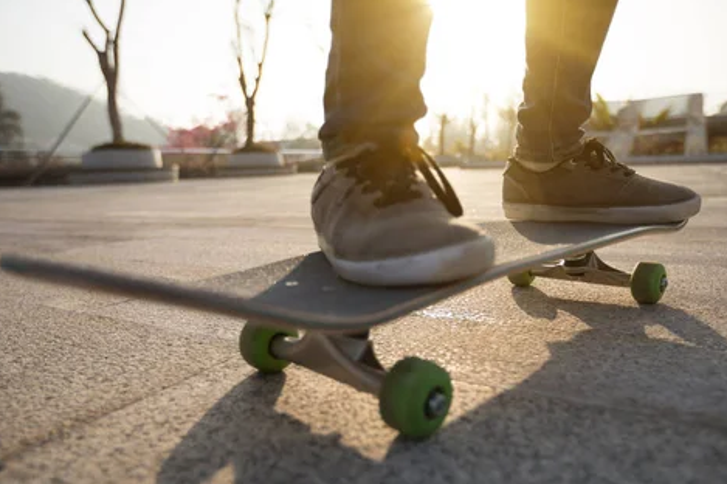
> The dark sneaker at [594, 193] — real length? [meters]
0.284
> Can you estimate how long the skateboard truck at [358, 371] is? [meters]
0.193
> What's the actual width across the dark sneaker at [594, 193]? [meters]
0.115
